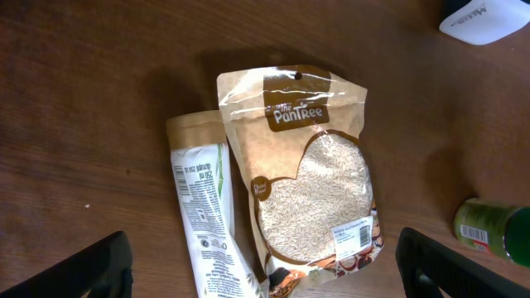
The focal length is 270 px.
Operator: Does the green-lidded jar at (492,223) sit sideways between the PanTree rice pouch at (291,107) and the image's left edge?
Robot: no
Operator: If this photo were flipped left to right, would the green-lidded jar at (492,223) appear to the right or left of the PanTree rice pouch at (291,107)?
Robot: left
